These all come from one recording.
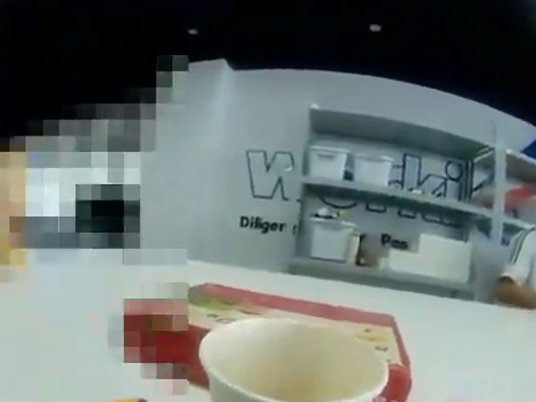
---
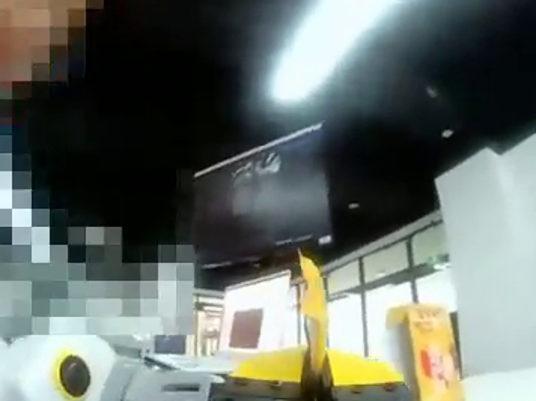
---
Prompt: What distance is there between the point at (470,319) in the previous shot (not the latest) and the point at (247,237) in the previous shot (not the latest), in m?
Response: 2.18m

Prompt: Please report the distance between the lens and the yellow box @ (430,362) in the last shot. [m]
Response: 0.45m

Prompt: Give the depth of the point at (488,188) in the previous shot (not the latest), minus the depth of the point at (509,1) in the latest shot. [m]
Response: 0.53m

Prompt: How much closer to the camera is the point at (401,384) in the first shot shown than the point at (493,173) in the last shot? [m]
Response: 2.16m

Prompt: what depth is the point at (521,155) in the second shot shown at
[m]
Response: 2.08m

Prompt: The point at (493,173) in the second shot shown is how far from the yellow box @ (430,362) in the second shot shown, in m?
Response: 2.57m

